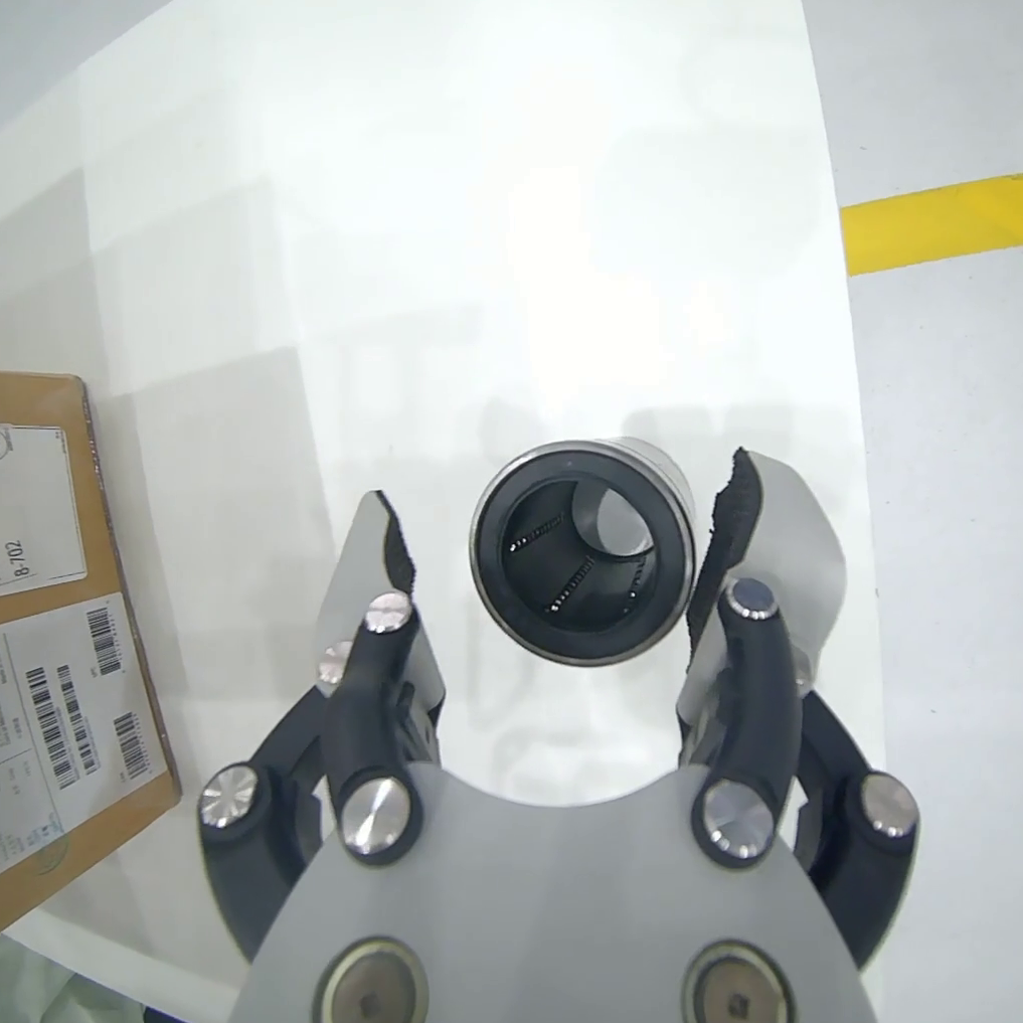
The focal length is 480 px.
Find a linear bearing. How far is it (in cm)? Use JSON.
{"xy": [581, 554], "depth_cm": 15.4}
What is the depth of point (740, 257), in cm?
14.5
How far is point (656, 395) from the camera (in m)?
0.156
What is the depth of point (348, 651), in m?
0.082
